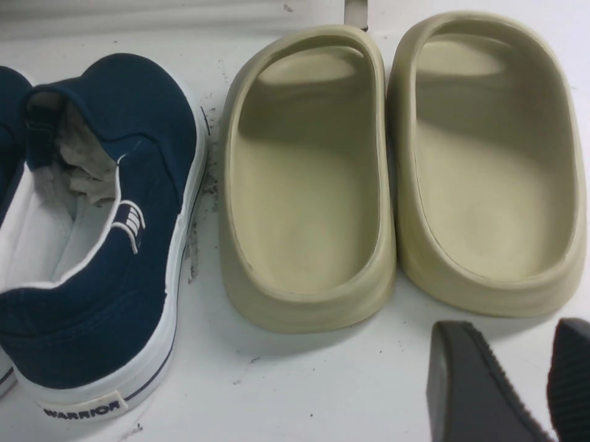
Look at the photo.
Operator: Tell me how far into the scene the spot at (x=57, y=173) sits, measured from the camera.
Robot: 30.1 cm.
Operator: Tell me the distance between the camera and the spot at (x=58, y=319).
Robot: 20.7 cm.
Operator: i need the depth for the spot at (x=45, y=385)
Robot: 22.3 cm.
